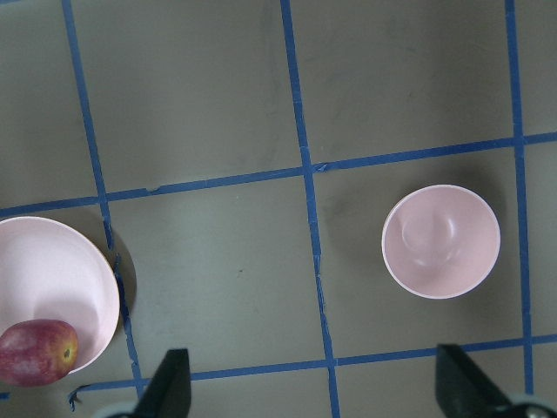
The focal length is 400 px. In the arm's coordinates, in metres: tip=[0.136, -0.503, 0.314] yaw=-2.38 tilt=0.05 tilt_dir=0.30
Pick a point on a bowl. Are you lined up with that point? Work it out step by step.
Bowl: at (441, 234)
Spot straight below the gripper: (304, 237)
Gap right in the picture: about 0.155 m
Gap up in the picture: about 0.002 m
Picture right, in the arm's axes = (cos(yaw), sin(yaw)) = (cos(-2.38), sin(-2.38)) = (-0.724, -0.690)
Picture up, in the arm's axes = (-sin(yaw), cos(yaw)) = (0.690, -0.724)
Move = gap right * picture right + gap up * picture up = 0.155 * (-0.724, -0.690) + 0.002 * (0.690, -0.724) = (-0.111, -0.108) m
Target = tip + move = (0.136, -0.503) + (-0.111, -0.108) = (0.025, -0.611) m
Length of the move = sqrt((-0.111)^2 + (-0.108)^2) = 0.155 m
Lined up (within 0.02 m)? 0.155 >= 0.02, so no
